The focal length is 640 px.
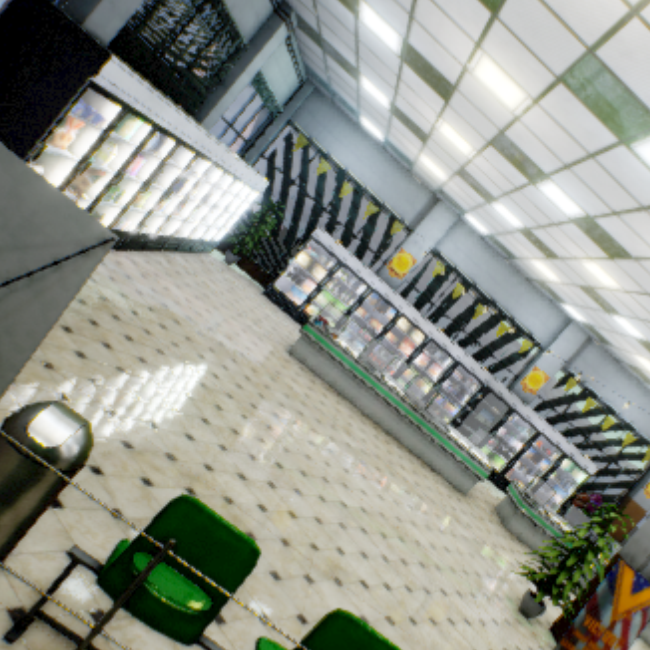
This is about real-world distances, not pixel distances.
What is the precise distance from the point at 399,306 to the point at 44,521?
13.4 meters

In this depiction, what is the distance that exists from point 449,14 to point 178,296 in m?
6.05

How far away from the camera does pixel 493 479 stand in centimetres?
1718

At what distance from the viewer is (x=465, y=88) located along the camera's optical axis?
851 centimetres

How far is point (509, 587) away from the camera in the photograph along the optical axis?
9.48m

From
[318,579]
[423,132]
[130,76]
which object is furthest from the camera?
[423,132]

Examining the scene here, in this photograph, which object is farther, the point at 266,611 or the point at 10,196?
the point at 266,611

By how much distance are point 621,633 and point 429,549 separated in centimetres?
262

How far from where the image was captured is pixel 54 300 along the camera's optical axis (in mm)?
3537

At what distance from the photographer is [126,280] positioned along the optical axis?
955 cm

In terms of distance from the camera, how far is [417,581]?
23.4ft

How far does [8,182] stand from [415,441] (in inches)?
421

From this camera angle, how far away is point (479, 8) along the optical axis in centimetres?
630

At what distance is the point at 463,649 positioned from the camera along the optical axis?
635 centimetres

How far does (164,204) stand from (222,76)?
269 cm

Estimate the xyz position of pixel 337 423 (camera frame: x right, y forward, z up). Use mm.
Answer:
(275, 10866, -1702)

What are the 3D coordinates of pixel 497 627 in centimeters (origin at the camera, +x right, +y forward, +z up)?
(217, 758, -380)

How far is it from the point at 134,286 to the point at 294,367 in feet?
11.9

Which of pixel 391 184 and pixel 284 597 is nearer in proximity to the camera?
pixel 284 597

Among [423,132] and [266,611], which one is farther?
[423,132]

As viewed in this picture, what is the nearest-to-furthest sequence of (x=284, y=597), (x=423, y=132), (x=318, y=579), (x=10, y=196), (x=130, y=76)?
(x=10, y=196), (x=284, y=597), (x=318, y=579), (x=130, y=76), (x=423, y=132)

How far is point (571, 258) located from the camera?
11686 mm

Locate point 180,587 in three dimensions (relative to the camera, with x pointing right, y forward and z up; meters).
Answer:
(-0.72, 3.35, -1.35)
